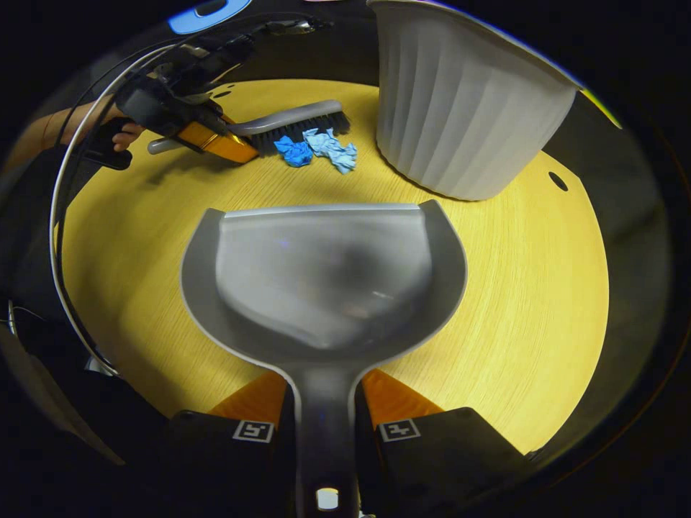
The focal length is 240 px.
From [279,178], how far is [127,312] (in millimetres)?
273

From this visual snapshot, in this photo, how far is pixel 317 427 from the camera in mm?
77

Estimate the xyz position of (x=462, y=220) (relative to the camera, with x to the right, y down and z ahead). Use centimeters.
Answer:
(13.5, -5.0, 23.8)

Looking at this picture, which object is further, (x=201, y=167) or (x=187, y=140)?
(x=201, y=167)

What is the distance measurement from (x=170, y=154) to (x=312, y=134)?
0.285 metres

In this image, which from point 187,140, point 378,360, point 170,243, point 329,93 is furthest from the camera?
point 329,93

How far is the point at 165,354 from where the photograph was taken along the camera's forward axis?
6.47 inches

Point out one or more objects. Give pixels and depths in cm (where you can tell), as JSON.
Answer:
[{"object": "dustpan", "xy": [322, 277], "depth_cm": 18.4}, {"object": "darker wad", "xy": [294, 152], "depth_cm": 24.9}, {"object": "desktop", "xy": [506, 302], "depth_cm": 19.8}, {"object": "bin", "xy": [463, 108]}, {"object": "broom", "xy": [290, 124]}, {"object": "pale wads", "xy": [333, 149], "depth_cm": 26.2}]

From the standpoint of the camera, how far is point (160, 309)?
0.603 ft

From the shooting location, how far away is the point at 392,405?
86 millimetres

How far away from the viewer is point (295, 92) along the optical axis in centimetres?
38.3

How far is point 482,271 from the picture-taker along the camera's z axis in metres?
0.212

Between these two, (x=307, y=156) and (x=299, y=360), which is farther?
(x=307, y=156)

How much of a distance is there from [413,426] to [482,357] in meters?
0.158

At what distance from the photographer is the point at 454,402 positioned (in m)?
0.156

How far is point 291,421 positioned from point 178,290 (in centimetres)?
20.2

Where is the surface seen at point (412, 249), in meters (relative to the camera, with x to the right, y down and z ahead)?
(0.057, -0.009, 0.190)

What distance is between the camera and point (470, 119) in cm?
12.8
